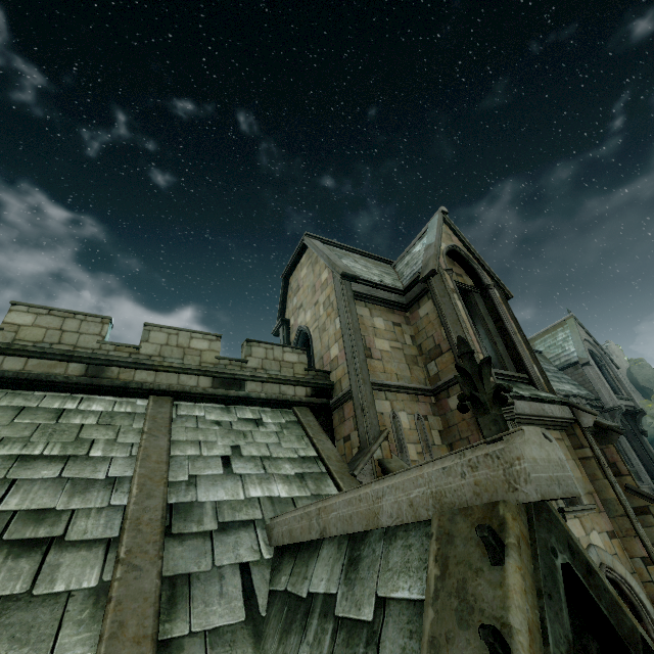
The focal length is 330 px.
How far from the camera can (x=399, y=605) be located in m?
2.58

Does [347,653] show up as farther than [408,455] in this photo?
No

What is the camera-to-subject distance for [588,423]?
10172 mm

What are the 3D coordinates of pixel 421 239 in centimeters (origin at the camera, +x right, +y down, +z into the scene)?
(444, -411, 1538)

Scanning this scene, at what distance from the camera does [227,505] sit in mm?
6078

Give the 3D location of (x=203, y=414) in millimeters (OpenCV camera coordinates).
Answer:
(-3313, 2350, 8797)

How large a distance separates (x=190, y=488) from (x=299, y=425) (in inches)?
154

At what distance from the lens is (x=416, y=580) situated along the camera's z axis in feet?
8.38

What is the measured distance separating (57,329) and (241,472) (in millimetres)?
6148

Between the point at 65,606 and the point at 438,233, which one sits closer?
the point at 65,606

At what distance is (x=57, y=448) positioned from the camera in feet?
20.5

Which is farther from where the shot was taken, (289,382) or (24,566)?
(289,382)

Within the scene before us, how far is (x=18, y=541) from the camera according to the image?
4.47m

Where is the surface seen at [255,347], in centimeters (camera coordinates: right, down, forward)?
(-238, 70, 1095)

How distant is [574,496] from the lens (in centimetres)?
214

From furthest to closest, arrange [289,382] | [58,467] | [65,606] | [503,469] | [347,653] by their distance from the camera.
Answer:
[289,382] → [58,467] → [65,606] → [347,653] → [503,469]

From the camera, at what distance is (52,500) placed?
518 centimetres

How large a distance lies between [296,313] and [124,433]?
982cm

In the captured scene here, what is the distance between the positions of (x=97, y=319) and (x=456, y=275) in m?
12.8

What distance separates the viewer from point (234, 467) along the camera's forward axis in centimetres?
711

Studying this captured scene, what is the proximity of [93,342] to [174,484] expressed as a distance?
4880mm

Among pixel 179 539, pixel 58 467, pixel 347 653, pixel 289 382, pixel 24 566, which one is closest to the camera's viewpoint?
pixel 347 653

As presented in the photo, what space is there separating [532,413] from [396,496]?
8267mm
